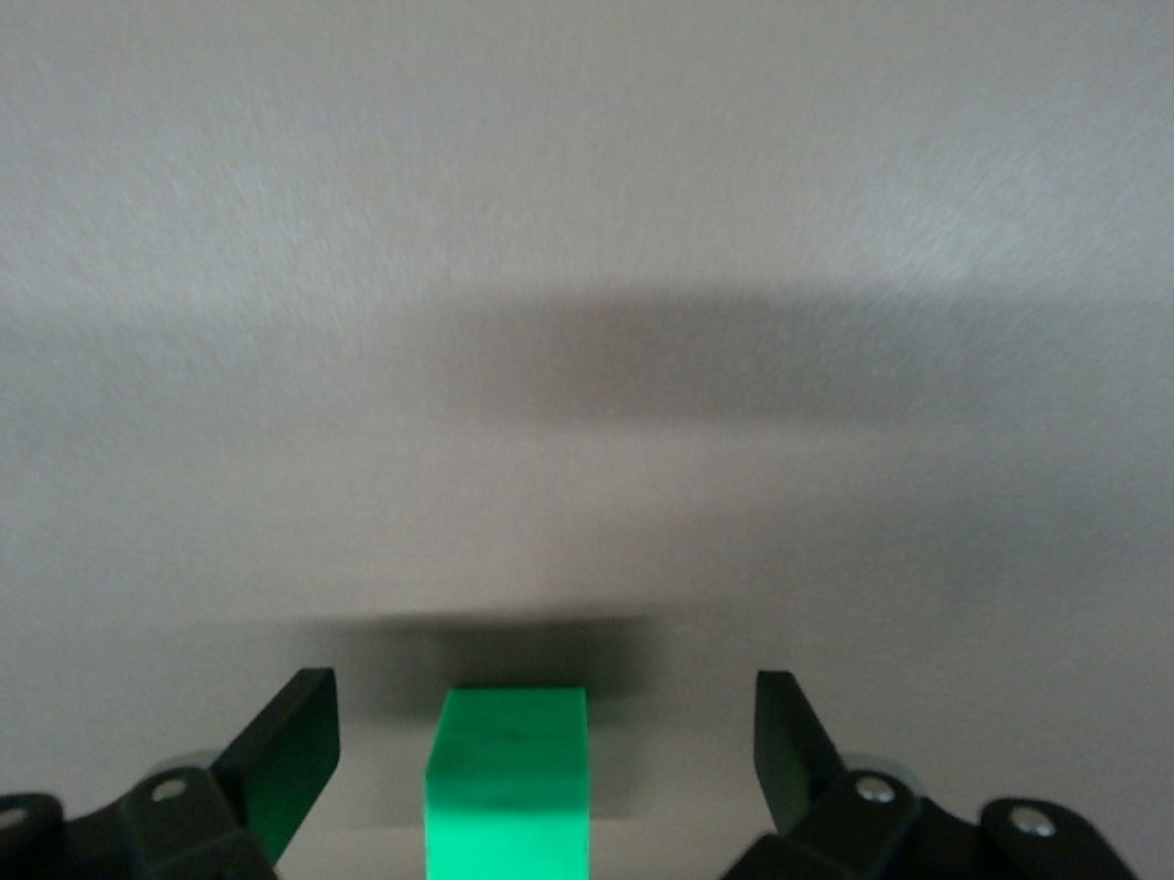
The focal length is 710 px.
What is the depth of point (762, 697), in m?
0.142
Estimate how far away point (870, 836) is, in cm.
9.4
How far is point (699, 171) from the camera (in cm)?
15.4
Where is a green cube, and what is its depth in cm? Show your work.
Position in the image: (507, 780)
Endpoints: (426, 784), (587, 784)
Span in the image = 587 - 426 = 161 px
Physical span ~ 3.2 cm
Depth = focal length * physical span / span in the image = 710 * 3.2 / 161 = 14.1 cm
